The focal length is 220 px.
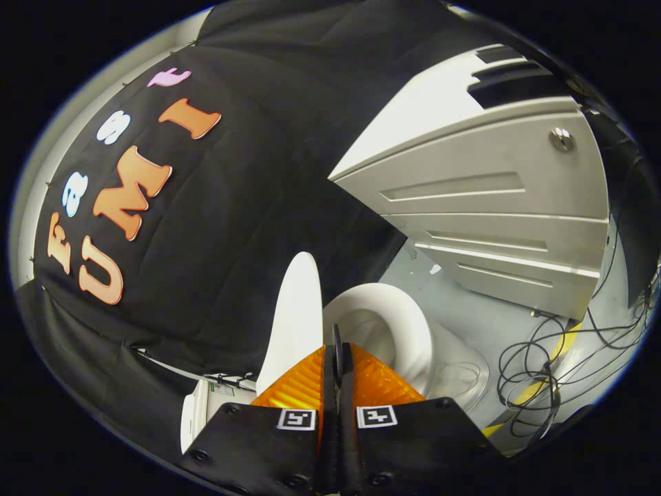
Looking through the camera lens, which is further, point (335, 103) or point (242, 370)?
point (242, 370)

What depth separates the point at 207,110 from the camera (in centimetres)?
73.3

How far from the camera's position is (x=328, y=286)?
48.33 inches

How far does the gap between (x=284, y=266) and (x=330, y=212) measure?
385 millimetres

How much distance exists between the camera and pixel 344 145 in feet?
3.443

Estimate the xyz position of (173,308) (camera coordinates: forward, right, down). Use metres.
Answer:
(0.859, -0.784, 0.343)

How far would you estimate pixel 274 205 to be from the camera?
989mm

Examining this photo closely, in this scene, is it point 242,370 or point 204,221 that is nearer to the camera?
point 204,221

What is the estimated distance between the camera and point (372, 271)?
1.329m

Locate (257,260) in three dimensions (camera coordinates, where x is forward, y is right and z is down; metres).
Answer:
(1.010, -0.347, 0.064)

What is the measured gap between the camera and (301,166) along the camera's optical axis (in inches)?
39.30

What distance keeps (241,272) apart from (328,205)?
1.858 ft

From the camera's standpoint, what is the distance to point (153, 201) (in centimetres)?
73.2

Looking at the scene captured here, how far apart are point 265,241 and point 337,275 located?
0.462m

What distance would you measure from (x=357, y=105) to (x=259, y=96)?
53.9 centimetres

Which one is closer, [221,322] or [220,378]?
[221,322]

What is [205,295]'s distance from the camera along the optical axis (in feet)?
3.035

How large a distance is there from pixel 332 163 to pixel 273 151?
0.308 meters

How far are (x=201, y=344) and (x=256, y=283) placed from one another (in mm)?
565

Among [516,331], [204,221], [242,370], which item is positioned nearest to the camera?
[516,331]

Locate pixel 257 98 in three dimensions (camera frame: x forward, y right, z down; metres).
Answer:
(0.813, -0.374, -0.856)

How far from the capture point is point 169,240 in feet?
2.640

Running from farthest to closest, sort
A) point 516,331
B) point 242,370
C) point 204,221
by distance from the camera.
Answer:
point 242,370 > point 204,221 > point 516,331
